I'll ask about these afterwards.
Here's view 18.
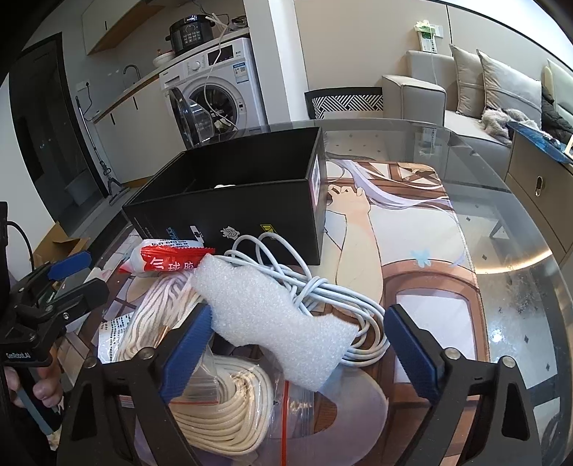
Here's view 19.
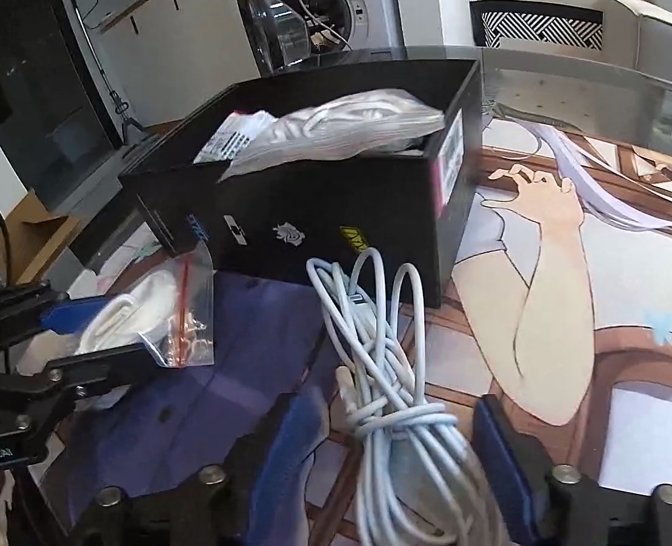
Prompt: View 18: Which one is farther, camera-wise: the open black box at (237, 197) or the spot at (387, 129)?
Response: spot at (387, 129)

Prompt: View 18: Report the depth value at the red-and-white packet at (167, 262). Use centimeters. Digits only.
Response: 14.4

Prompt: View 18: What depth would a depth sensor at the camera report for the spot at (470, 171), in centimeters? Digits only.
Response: 24.5

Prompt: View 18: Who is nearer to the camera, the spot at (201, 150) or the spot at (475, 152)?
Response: spot at (201, 150)

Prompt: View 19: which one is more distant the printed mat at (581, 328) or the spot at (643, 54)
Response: spot at (643, 54)

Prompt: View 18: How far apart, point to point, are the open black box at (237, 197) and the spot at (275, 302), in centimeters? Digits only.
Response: 7.2

